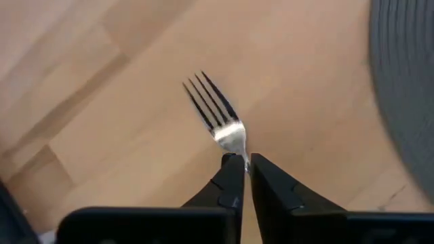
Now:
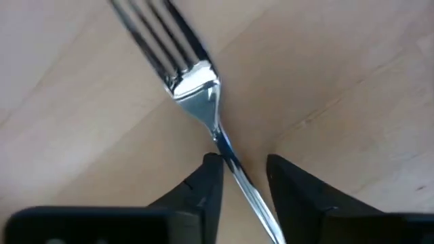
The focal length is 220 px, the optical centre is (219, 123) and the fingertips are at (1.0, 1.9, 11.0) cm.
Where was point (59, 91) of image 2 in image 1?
[140, 141]
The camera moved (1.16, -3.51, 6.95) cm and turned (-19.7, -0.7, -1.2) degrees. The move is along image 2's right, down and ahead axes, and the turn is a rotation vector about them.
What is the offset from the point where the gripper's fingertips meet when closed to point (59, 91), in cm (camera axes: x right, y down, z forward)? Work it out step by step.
Match in image 1: (140, 141)
Lens distortion: small
Without the rotation = (140, 141) rotated by (19.7, 0.7, 1.2) degrees = (141, 62)
Disparity in x = 141 − 59 = 82 px
Pixels from centre = 141 − 219 = -78 px
Depth = (focal length × move right − pixels from centre × move ahead) / disparity = (220 × 1.16 − (-78) × 6.95) / 82 = (255.2 − (-542.1)) / 82 = 797.3 / 82 = 9.7 cm
Right of the camera = (x − centre x) × depth / focal length = (59 − 219) × 9.7 / 220 = -7.1 cm
Down from the camera = (y − centre y) × depth / focal length = (91 − 123) × 9.7 / 220 = -1.4 cm
From the fingertips = (right, down, depth) − fingertips = (-7.1, -1.4, 9.7) − (1.0, 1.9, 11.0) = (-8.1, -3.3, -1.3) cm
Would closing now pinch that exact spot? no
